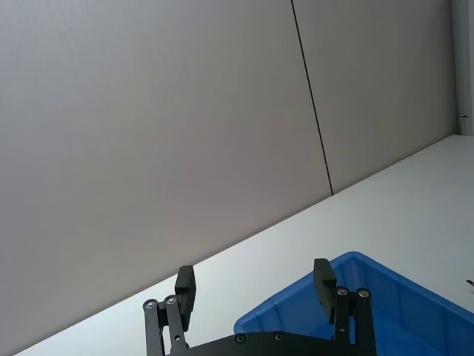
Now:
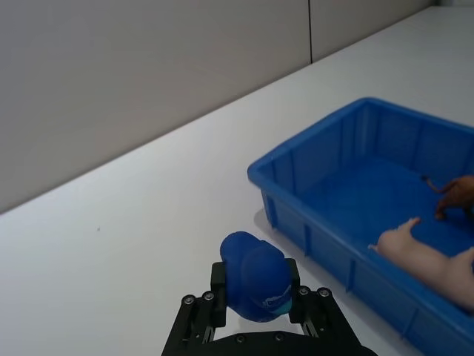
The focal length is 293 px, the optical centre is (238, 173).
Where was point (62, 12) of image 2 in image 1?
[121, 181]
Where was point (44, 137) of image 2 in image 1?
[95, 271]
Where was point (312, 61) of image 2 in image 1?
[332, 193]
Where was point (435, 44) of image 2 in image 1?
[451, 177]
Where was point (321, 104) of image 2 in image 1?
[333, 242]
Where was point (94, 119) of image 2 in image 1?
[135, 255]
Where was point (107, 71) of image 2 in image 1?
[148, 218]
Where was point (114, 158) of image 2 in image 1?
[149, 287]
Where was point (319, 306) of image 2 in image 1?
on the gripper
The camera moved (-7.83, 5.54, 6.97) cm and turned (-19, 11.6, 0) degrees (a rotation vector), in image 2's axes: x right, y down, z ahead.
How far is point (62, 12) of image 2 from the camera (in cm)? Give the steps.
Match in image 1: (121, 181)
Lens distortion: small
Without the rotation = (121, 181) rotated by (19, -11.6, 0) degrees = (36, 76)
Parallax in y = 76 - 12 = 64 px
Pixels from centre = 76 - 173 = -97 px
Depth = (focal length * move down - pixels from centre * move ahead) / parallax = (293 * 5.54 - (-97) * 6.97) / 64 = (1623.22 - (-676.09)) / 64 = 2299.31 / 64 = 35.9 cm
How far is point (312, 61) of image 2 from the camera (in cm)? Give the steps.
Match in image 1: (332, 193)
Lens distortion: small
Without the rotation = (332, 193) rotated by (19, -11.6, 0) degrees = (271, 95)
Parallax in x = 271 - 312 = -41 px
Pixels from centre = 271 - 238 = 33 px
Depth = (focal length * move right - pixels from centre * move ahead) / parallax = (293 * (-7.83) - 33 * 6.97) / (-41) = (-2294.19 - 230.01) / (-41) = -2524.2 / (-41) = 61.6 cm
